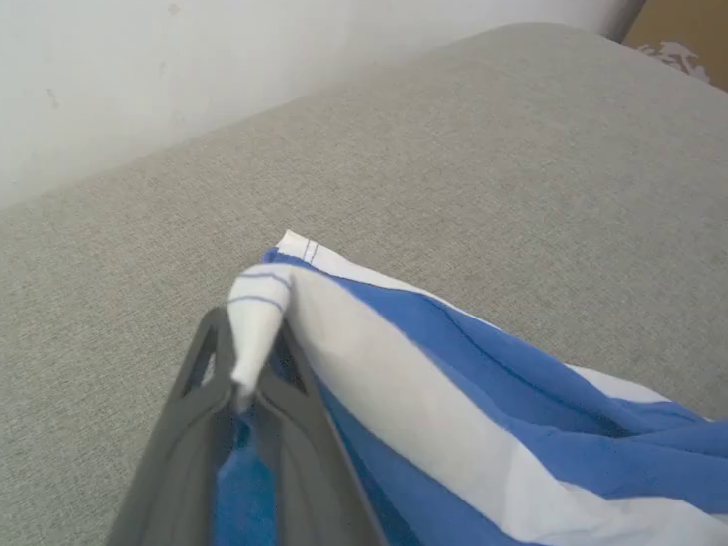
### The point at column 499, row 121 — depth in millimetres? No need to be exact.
425

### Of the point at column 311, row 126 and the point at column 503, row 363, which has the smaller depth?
point at column 503, row 363

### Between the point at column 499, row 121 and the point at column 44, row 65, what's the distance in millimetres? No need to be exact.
376

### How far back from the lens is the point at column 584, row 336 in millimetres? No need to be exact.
281

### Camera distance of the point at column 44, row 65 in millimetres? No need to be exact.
346

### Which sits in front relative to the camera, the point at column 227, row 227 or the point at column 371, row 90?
point at column 227, row 227

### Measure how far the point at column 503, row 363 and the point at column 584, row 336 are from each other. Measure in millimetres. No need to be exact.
61

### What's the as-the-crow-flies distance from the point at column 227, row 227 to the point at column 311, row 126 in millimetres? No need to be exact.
137

